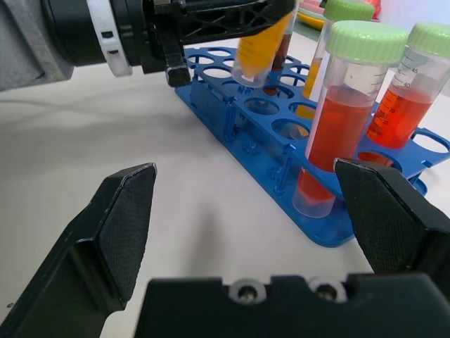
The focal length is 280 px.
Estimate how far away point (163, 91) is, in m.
0.314
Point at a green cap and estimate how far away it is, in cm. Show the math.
Location: (364, 42)
Opposite edges: (328, 37), (404, 47)
Apparent size = √((404 − 328)² + (47 − 37)²) = 77 px
Actual size ≈ 3.1 cm
Distance = focal length × actual size / apparent size = 280 × 3.1 / 77 = 11.3 cm
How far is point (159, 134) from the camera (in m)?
0.251
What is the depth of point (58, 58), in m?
0.155
